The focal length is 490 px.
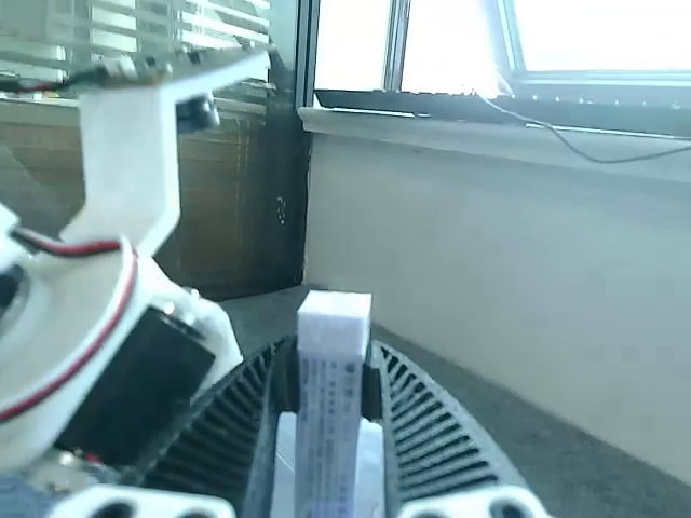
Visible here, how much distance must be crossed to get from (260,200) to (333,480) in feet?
2.04

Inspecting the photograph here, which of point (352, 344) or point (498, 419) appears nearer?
point (352, 344)

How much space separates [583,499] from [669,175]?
10.04 inches

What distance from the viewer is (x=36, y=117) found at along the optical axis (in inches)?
21.12

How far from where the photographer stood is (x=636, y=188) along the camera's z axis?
39.3cm

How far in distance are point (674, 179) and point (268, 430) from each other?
0.37 m

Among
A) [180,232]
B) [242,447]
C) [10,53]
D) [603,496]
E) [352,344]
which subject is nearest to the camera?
[242,447]

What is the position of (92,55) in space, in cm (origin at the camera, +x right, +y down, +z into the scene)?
(-30.4, -23.3, 55.6)

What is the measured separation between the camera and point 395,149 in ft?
1.95

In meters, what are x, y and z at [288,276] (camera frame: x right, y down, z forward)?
(-0.112, 0.028, 0.776)

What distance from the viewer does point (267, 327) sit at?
63.3 centimetres

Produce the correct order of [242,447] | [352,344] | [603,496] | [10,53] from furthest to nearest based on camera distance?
[10,53] > [603,496] > [352,344] > [242,447]

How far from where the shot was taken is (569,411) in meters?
0.47

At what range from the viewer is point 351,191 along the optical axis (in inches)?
26.53

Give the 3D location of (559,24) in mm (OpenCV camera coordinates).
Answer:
(330, -387, 803)

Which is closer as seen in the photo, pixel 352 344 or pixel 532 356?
pixel 352 344

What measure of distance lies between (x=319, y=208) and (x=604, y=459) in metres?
0.49

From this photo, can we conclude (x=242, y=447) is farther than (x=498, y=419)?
No

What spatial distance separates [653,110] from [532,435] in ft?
0.97

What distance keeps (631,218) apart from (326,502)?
36.9 cm

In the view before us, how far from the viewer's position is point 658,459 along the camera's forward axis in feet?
1.36

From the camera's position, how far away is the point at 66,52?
54.1 centimetres

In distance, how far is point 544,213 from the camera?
0.46 m
